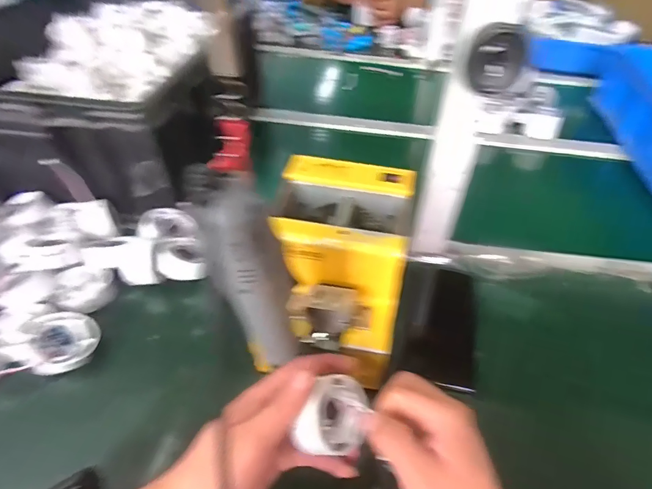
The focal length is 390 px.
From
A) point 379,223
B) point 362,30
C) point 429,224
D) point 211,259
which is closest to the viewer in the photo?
point 211,259

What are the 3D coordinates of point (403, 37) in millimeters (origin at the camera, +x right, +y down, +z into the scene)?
(219, -550, 1074)

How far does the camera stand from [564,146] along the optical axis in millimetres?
750

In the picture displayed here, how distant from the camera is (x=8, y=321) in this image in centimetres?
43.8

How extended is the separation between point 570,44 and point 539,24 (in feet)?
0.33

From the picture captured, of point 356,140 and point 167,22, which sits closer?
point 167,22

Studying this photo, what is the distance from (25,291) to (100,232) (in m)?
0.10

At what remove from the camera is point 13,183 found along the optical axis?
0.56 metres

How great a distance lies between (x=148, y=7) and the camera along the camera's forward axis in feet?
2.35

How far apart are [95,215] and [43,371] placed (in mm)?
199

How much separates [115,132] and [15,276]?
0.19m

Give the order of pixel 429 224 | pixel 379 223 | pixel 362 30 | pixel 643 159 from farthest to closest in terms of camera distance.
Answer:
pixel 362 30 → pixel 643 159 → pixel 429 224 → pixel 379 223

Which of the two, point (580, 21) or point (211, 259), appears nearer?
point (211, 259)

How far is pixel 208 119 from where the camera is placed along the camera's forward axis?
0.65 meters

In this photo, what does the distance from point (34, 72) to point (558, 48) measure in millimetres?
1116

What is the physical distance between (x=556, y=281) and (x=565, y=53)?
829mm

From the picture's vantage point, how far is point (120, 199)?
0.53 metres

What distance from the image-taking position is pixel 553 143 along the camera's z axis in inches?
29.52

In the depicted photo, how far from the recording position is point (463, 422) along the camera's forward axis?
25.1cm

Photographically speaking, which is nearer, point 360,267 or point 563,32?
point 360,267

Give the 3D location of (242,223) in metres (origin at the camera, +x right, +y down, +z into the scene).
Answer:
(-0.039, -0.009, 0.199)

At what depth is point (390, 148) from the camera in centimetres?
111.2

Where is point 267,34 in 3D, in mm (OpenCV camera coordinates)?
(-138, -536, 1079)
